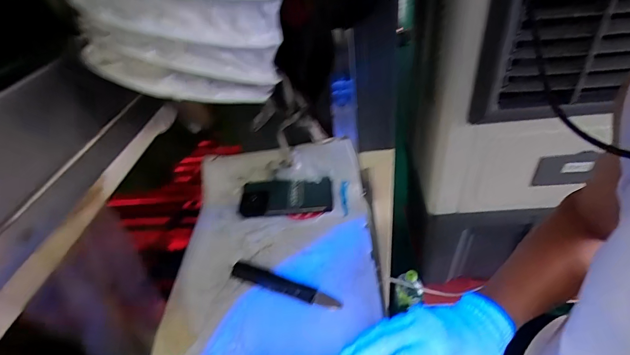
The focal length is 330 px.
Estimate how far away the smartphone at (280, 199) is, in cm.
57.7
